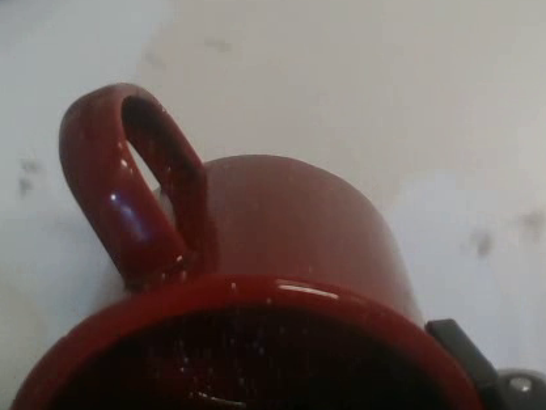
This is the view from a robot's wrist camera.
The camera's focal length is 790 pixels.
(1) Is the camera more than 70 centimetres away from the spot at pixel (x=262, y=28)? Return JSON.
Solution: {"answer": false}
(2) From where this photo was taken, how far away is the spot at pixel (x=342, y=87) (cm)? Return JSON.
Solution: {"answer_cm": 30.8}
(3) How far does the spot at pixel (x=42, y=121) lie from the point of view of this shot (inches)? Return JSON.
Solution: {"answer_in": 12.5}
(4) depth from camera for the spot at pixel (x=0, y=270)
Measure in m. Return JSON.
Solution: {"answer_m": 0.312}
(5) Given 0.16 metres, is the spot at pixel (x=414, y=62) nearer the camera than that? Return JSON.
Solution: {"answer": false}
